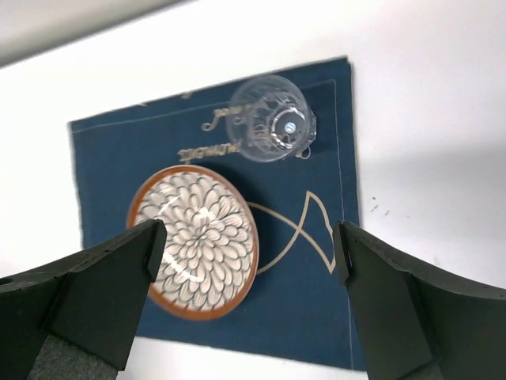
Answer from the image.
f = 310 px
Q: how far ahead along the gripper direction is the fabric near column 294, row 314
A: 0.049 m
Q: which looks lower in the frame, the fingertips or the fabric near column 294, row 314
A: the fabric near column 294, row 314
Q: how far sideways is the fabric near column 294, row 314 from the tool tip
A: right 0.049 m
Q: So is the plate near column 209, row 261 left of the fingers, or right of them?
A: left
